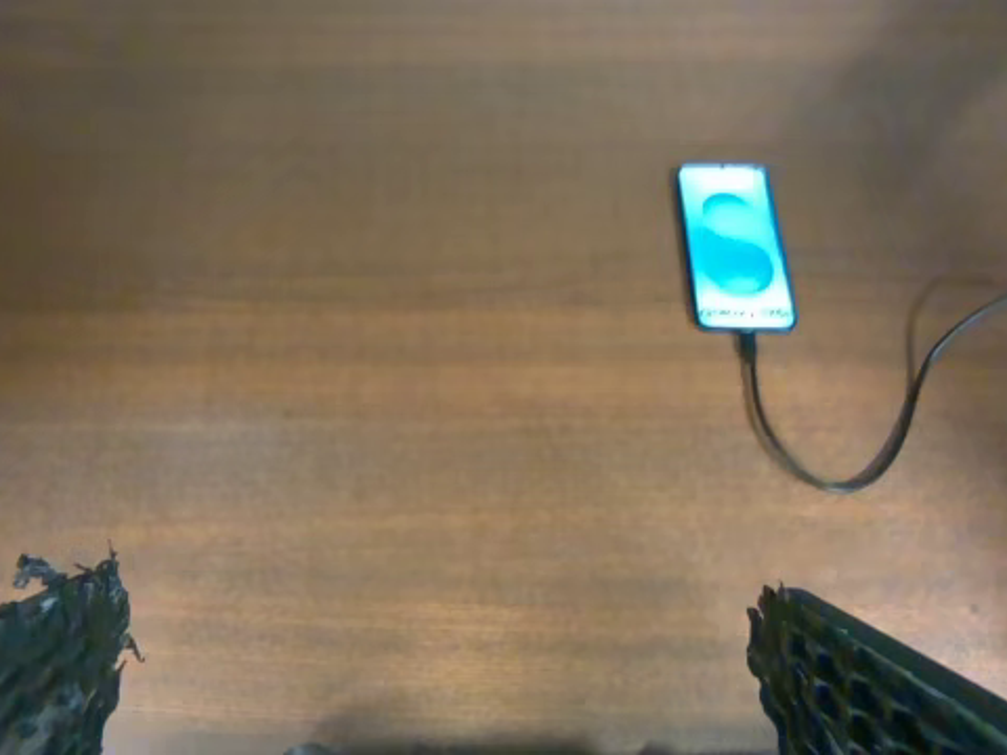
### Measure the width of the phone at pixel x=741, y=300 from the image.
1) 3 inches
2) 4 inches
1

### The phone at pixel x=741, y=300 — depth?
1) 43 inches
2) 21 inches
2

